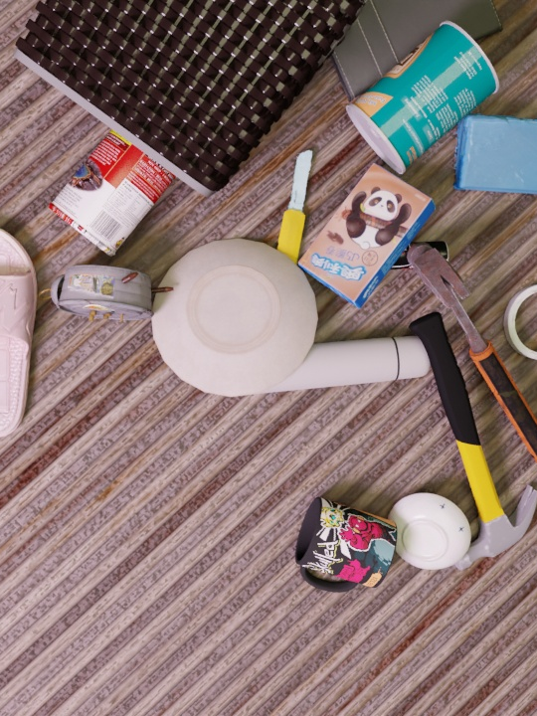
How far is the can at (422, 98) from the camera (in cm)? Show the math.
Edges: (369, 145), (481, 47)
Physical size ≈ 17.0 cm
Apparent size = sqrt((481 - 369)^2 + (145 - 47)^2) = 149 px
Focal length ≈ 910 px
Distance from the camera = focal length * physical size / apparent size = 910 * 17.0 / 149 = 103.8 cm
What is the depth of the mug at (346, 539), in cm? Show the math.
Edges: (298, 533), (391, 564)
Physical size ≈ 11.7 cm
Apparent size = sqrt((391 - 298)^2 + (564 - 533)^2) = 98 px
Distance from the camera = focal length * physical size / apparent size = 910 * 11.7 / 98 = 108.6 cm
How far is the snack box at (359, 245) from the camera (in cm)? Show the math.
Edges: (408, 183), (328, 288)
Physical size ≈ 15.4 cm
Apparent size = sqrt((408 - 328)^2 + (288 - 183)^2) = 132 px
Distance from the camera = focal length * physical size / apparent size = 910 * 15.4 / 132 = 106.2 cm
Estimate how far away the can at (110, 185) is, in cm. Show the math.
Edges: (143, 153), (78, 233)
Physical size ≈ 11.4 cm
Apparent size = sqrt((143 - 78)^2 + (233 - 153)^2) = 103 px
Distance from the camera = focal length * physical size / apparent size = 910 * 11.4 / 103 = 100.7 cm
